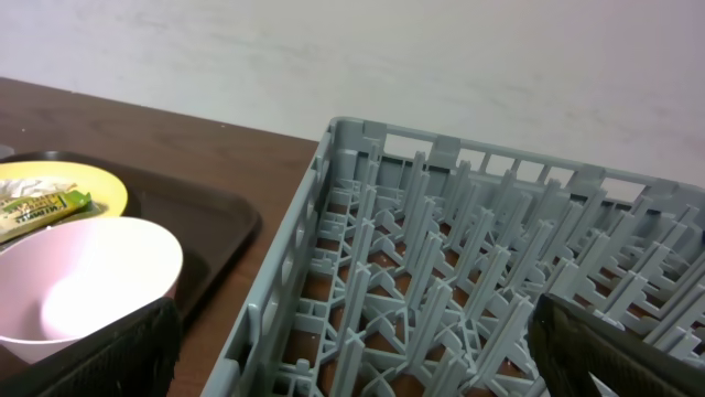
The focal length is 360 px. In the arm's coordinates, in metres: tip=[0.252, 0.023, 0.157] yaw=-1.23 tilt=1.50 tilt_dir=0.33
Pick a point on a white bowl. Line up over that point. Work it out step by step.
White bowl: at (86, 270)
Going straight down, the gripper lands: below the image
Offset right in the image ≈ -0.190 m
Offset up in the image ≈ 0.147 m
Image right, in the arm's axes = (cos(yaw), sin(yaw)) = (cos(-1.23), sin(-1.23)) = (0.334, -0.942)
Image up, in the arm's axes = (-sin(yaw), cos(yaw)) = (0.942, 0.334)
Move = offset right × image right + offset up × image up = -0.190 × (0.334, -0.942) + 0.147 × (0.942, 0.334) = (0.075, 0.228) m
New position = tip + move = (0.252, 0.023) + (0.075, 0.228) = (0.327, 0.251) m
Length of the move = √(0.075² + 0.228²) = 0.240 m
Lined up before the move (within 0.02 m)? 0.240 ≥ 0.02, so no
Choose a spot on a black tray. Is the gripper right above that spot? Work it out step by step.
Black tray: at (209, 216)
Going straight down, the gripper lands: below the image
Offset right in the image ≈ -0.134 m
Offset up in the image ≈ 0.264 m
Image right, in the arm's axes = (cos(yaw), sin(yaw)) = (cos(-1.23), sin(-1.23)) = (0.334, -0.942)
Image up, in the arm's axes = (-sin(yaw), cos(yaw)) = (0.942, 0.334)
Move = offset right × image right + offset up × image up = -0.134 × (0.334, -0.942) + 0.264 × (0.942, 0.334) = (0.204, 0.214) m
New position = tip + move = (0.252, 0.023) + (0.204, 0.214) = (0.456, 0.237) m
Length of the move = √(0.204² + 0.214²) = 0.296 m
Lined up (within 0.02 m)? 0.296 ≥ 0.02, so no
